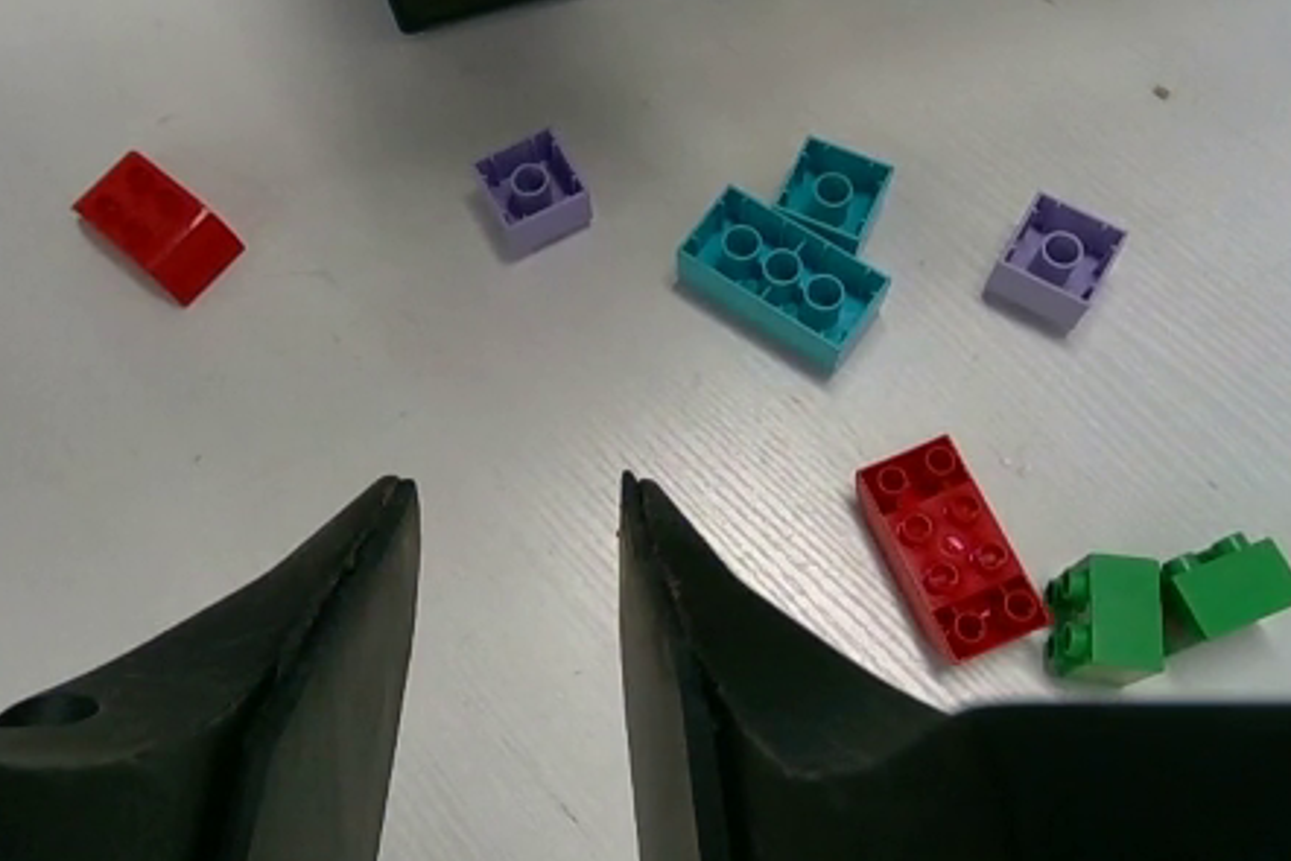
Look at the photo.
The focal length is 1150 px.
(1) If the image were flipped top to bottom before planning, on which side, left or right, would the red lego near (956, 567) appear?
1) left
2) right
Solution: 2
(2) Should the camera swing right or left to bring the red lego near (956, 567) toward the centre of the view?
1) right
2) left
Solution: 1
